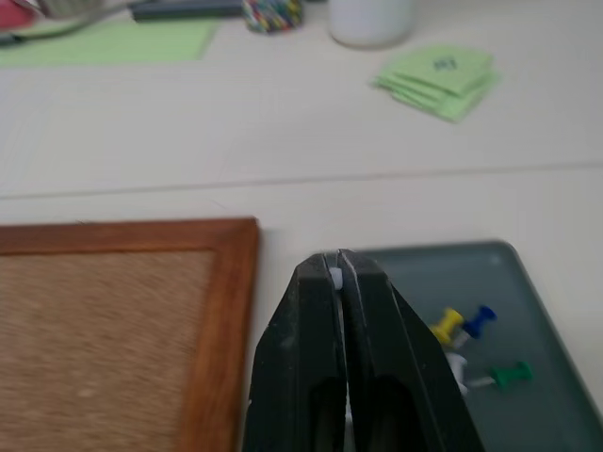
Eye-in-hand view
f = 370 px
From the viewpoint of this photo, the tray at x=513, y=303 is 168 millimetres away.
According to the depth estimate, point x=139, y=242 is 186 millimetres from the camera.
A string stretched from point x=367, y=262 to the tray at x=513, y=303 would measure 121 millimetres.
